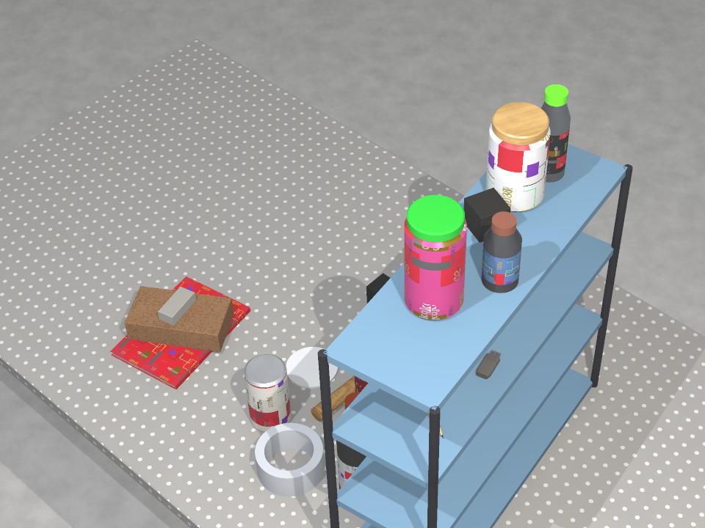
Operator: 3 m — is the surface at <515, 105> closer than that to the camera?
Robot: Yes
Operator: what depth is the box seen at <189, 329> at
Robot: 2.21 m
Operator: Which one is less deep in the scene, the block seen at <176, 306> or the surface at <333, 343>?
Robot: The surface at <333, 343>
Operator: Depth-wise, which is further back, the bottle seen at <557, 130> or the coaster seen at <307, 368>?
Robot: The coaster
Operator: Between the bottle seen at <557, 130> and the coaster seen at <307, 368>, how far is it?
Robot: 0.67 m
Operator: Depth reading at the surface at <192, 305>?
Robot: 2.25 m
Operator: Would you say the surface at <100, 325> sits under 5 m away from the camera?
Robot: Yes
